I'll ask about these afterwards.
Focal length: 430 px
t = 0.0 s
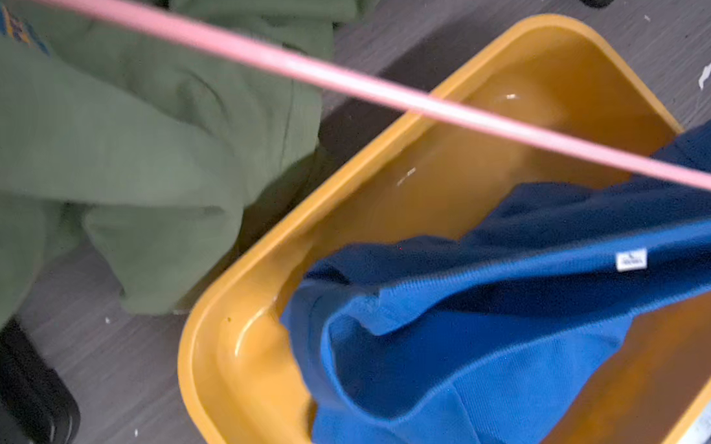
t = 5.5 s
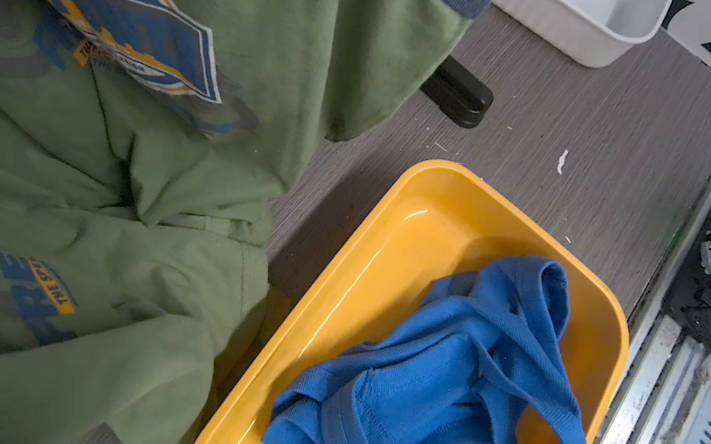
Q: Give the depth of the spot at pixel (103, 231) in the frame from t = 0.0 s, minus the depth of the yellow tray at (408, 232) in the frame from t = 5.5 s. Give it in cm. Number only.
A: -24.3
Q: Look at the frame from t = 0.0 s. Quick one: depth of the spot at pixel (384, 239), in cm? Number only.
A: 32.9
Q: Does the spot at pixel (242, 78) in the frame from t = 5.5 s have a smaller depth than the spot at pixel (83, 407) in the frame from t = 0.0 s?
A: Yes
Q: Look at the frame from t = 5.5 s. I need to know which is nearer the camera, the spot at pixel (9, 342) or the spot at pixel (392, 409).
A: spot at pixel (9, 342)
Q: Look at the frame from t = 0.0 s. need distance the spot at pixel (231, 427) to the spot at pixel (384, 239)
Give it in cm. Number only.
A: 15.9
